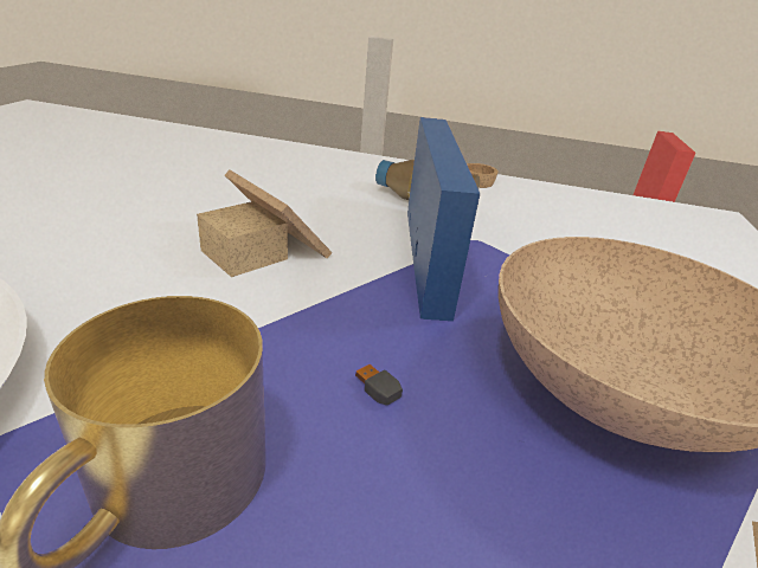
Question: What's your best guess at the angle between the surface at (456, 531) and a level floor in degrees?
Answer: 0

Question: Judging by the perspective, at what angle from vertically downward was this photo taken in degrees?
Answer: 58

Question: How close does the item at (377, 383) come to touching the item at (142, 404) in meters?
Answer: 0.070

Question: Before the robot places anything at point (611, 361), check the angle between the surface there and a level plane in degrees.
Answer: 0

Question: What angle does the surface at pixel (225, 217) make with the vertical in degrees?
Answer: 90

